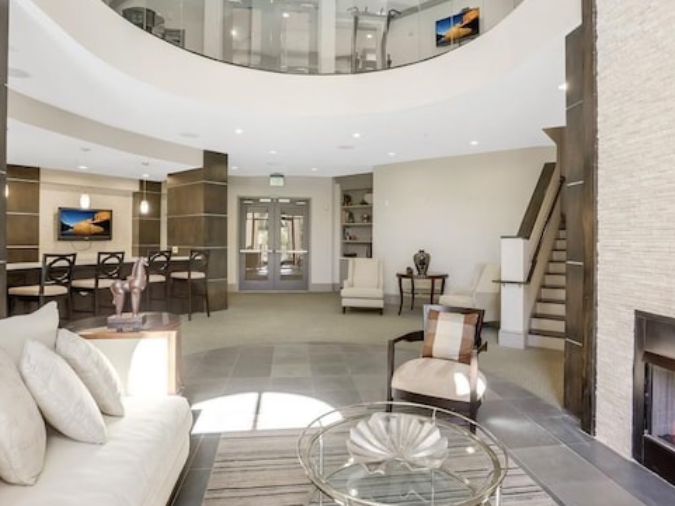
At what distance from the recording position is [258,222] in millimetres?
10644

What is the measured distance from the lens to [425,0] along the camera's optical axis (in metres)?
5.55

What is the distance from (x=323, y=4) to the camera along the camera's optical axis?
19.1ft

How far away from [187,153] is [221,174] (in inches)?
27.2

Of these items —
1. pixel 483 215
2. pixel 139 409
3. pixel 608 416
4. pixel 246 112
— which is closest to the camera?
pixel 139 409

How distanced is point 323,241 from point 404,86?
607 centimetres

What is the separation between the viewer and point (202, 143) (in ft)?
23.1

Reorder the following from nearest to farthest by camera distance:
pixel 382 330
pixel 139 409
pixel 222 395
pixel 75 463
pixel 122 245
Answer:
pixel 75 463, pixel 139 409, pixel 222 395, pixel 382 330, pixel 122 245

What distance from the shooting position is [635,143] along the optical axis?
2.54 meters

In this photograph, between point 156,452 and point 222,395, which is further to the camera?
point 222,395

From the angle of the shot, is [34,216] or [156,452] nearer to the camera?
[156,452]

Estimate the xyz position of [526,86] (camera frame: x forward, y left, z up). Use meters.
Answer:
(4.22, -1.96, 1.73)

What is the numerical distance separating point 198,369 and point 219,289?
11.7 feet

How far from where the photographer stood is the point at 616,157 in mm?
2687

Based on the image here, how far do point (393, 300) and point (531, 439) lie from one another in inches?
228

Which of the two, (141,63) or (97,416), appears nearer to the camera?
(97,416)

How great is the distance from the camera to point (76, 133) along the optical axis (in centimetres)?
575

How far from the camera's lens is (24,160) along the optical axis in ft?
24.9

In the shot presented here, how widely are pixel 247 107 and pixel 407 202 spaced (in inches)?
172

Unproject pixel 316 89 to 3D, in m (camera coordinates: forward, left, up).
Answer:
(5.18, 0.26, 2.06)

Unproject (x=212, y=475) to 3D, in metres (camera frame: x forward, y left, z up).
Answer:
(2.45, 0.71, -1.27)

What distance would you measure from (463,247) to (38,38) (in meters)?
6.73

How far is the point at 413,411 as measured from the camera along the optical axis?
3229 millimetres
